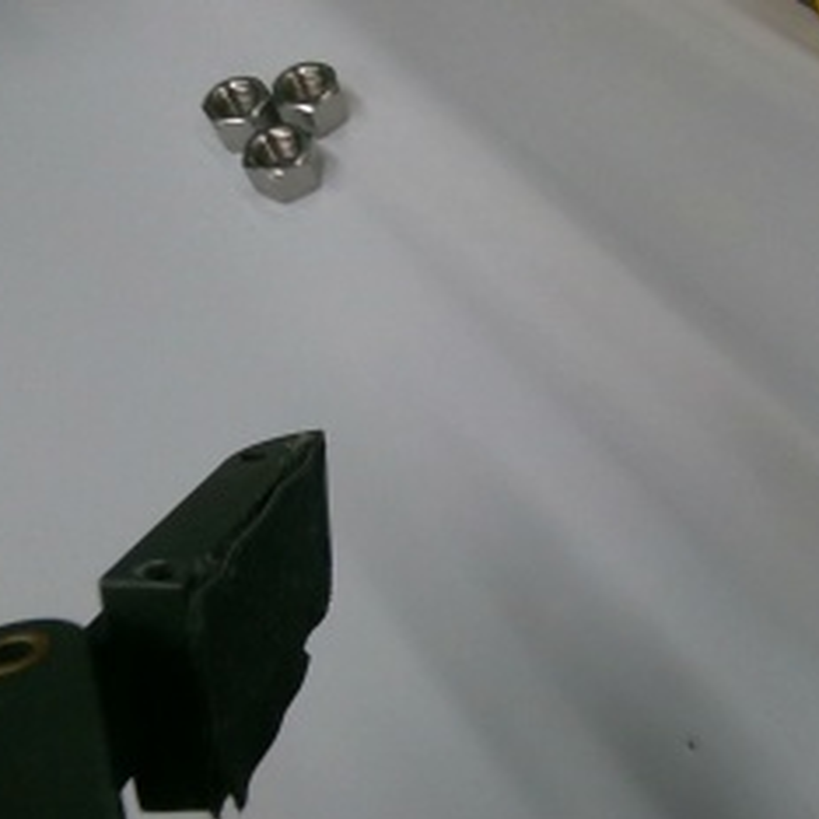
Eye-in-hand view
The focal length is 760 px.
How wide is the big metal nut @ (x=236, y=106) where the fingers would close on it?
About 19 mm across.
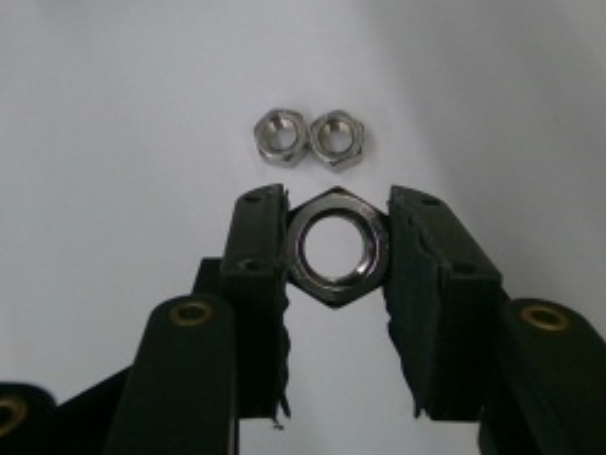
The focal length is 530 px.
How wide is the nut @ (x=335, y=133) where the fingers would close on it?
About 20 mm across.
